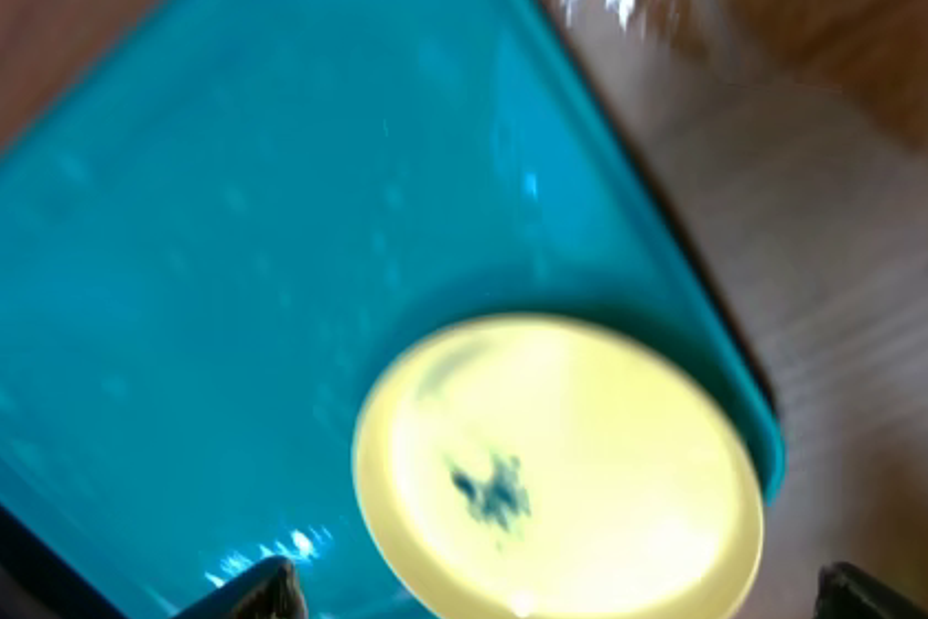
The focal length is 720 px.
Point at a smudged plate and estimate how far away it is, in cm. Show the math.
Position in the image: (556, 490)
Endpoints: (357, 426), (756, 559)
Apparent span = √((756 − 357)² + (559 − 426)²) = 421 px
True span ≈ 18.9 cm
Distance = focal length × true span / apparent span = 720 × 18.9 / 421 = 32.3 cm
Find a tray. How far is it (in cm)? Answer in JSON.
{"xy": [327, 177], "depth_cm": 29.4}
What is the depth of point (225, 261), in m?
0.323
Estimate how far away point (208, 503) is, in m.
0.404
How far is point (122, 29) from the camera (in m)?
0.285
